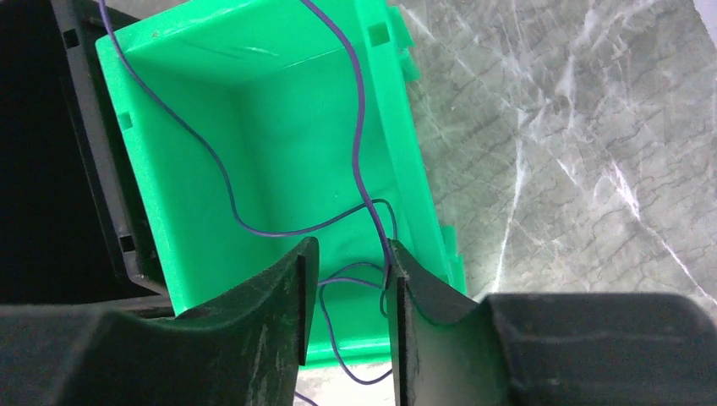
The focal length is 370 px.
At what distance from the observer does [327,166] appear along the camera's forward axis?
0.214m

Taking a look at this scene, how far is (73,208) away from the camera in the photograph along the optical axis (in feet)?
0.796

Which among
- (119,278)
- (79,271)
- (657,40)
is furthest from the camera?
(119,278)

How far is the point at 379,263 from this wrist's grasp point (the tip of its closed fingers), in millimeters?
70

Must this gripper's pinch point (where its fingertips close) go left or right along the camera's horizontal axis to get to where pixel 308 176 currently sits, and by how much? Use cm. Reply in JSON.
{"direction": "left", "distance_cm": 2.8}

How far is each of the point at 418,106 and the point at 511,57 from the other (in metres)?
0.052

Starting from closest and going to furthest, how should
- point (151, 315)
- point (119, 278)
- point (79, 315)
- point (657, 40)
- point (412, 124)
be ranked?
point (79, 315) → point (412, 124) → point (657, 40) → point (151, 315) → point (119, 278)

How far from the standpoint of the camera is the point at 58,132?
24.1 centimetres

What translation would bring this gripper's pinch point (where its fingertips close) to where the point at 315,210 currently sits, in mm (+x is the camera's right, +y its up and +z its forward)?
(-24, 13, 70)

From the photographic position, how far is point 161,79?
164 mm

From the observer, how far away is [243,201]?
0.208 m

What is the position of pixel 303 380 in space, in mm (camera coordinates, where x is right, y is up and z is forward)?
(-41, -119, 243)

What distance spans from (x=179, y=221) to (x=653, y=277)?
233 mm

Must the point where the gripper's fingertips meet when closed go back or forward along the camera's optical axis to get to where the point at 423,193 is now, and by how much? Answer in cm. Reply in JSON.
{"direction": "back", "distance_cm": 2.2}

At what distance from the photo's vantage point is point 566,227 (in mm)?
192

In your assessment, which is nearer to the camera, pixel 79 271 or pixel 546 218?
pixel 546 218

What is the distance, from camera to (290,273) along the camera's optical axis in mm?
106

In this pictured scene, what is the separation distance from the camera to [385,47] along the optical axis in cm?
12.3

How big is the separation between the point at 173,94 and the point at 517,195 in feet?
0.589

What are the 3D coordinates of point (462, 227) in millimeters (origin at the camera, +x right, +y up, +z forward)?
(54, -14, 204)

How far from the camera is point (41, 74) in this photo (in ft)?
0.755

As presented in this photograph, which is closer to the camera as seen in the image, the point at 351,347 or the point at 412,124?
the point at 412,124

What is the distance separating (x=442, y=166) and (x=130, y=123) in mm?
151

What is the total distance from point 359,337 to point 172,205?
0.112 meters

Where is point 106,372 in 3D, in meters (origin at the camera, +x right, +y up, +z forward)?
(-0.025, -0.016, 0.035)

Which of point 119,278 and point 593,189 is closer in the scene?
point 593,189

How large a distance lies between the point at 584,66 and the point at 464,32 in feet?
0.201
